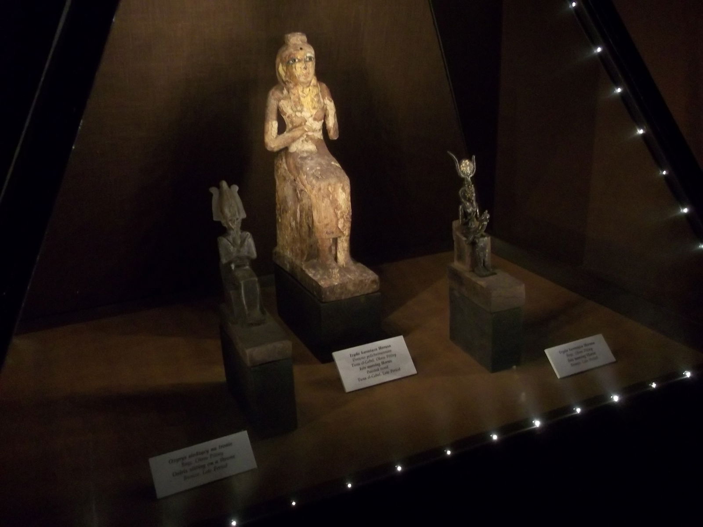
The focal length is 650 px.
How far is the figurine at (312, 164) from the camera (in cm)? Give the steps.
Endpoints: (298, 31), (325, 268)
True size ≈ 35.8 cm
Size in pixels = sqrt((325 - 298)^2 + (268 - 31)^2) = 239 px
Depth = focal length * true size / size in pixels = 650 * 35.8 / 239 = 97.4 cm
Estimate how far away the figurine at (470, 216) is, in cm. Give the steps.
Endpoints: (471, 156), (480, 276)
True size ≈ 16.7 cm
Size in pixels = sqrt((480 - 471)^2 + (276 - 156)^2) = 120 px
Depth = focal length * true size / size in pixels = 650 * 16.7 / 120 = 90.5 cm
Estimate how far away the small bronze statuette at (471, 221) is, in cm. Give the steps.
Endpoints: (465, 158), (475, 274)
True size ≈ 16.2 cm
Size in pixels = sqrt((475 - 465)^2 + (274 - 158)^2) = 116 px
Depth = focal length * true size / size in pixels = 650 * 16.2 / 116 = 90.8 cm
